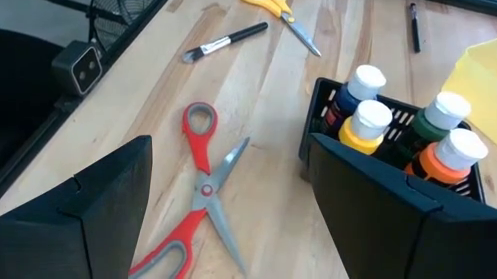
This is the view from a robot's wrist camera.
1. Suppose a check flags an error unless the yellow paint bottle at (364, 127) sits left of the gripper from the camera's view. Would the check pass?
No
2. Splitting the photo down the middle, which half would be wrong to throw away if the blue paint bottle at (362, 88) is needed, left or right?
Right
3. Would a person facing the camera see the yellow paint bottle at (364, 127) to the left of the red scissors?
Yes
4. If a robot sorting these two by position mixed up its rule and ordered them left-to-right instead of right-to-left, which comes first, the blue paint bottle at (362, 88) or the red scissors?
The red scissors
